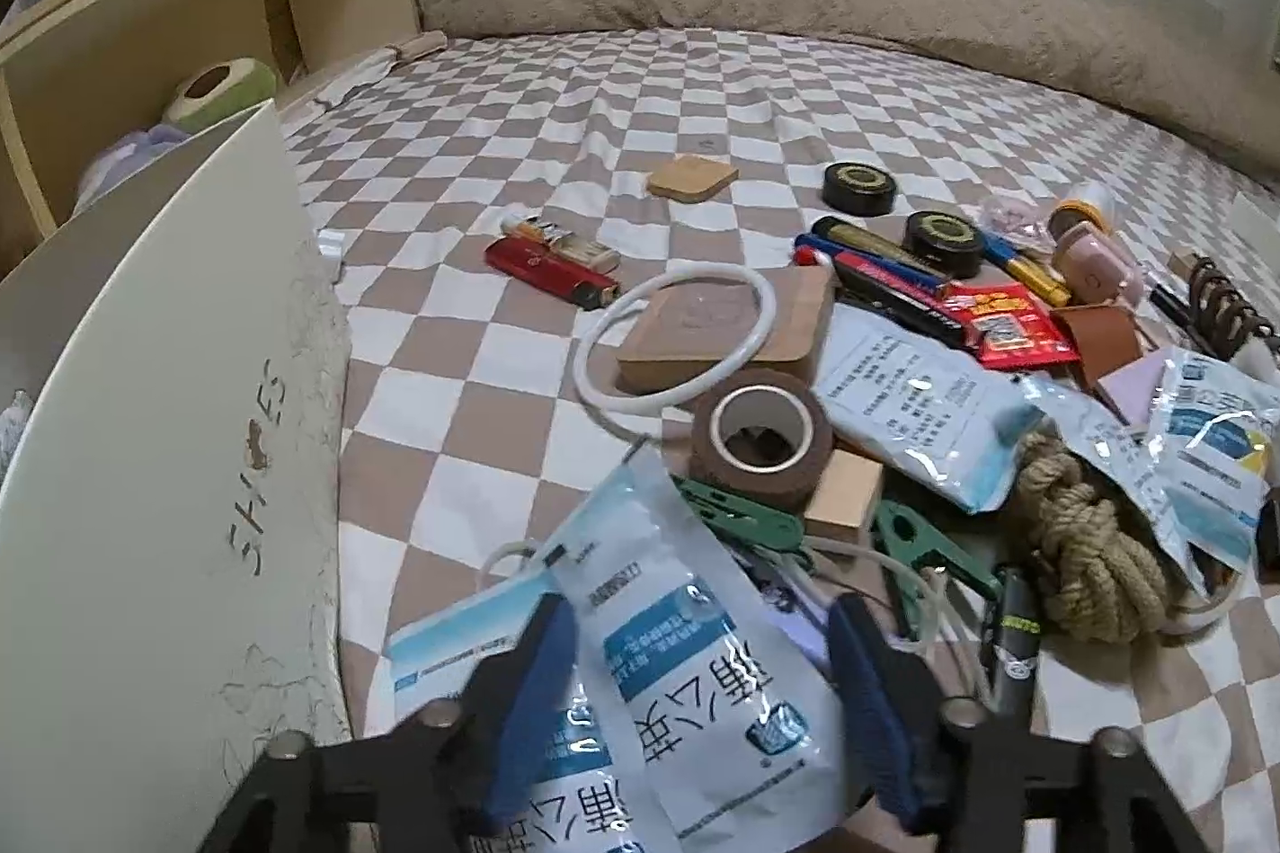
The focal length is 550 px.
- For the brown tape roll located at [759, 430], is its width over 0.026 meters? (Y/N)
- Y
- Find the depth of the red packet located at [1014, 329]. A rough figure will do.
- ~23 centimeters
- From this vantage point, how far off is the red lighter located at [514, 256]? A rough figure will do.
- ~25 centimeters
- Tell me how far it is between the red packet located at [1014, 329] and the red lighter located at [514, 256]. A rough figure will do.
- ~25 centimeters
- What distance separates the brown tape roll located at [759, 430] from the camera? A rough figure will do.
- ~17 centimeters
